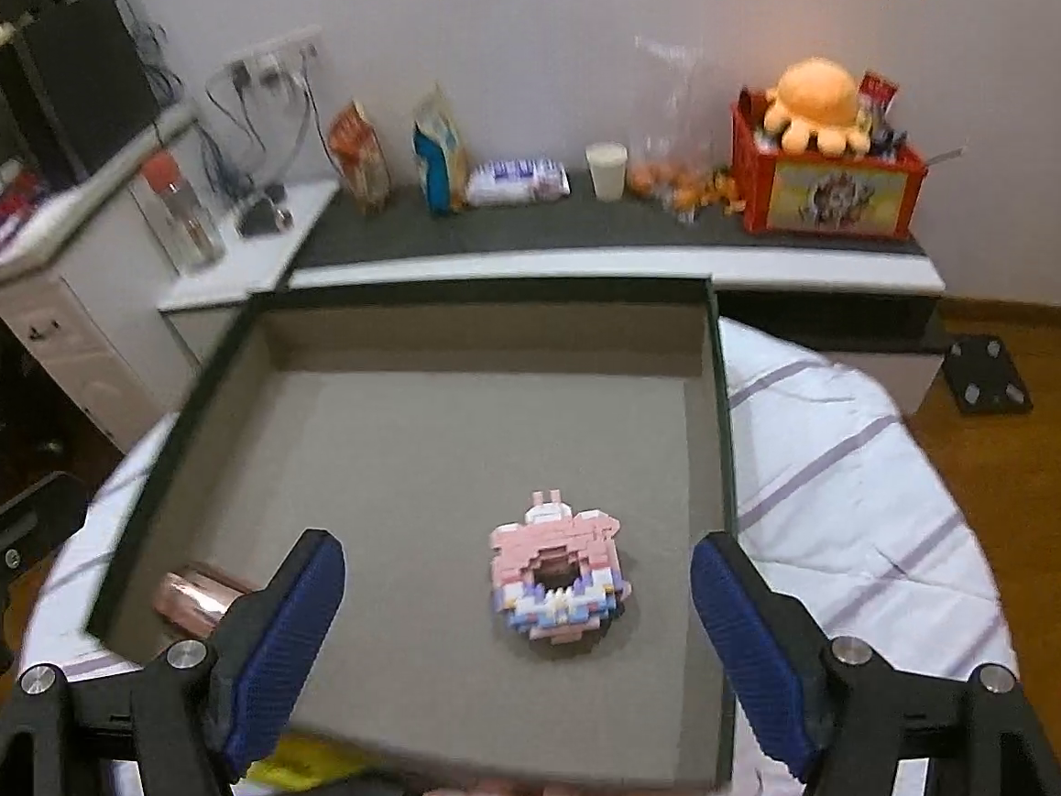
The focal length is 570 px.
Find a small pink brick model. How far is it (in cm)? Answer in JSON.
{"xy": [558, 583], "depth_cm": 21.9}
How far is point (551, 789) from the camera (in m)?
0.154
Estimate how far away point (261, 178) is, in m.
1.164
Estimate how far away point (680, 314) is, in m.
0.291
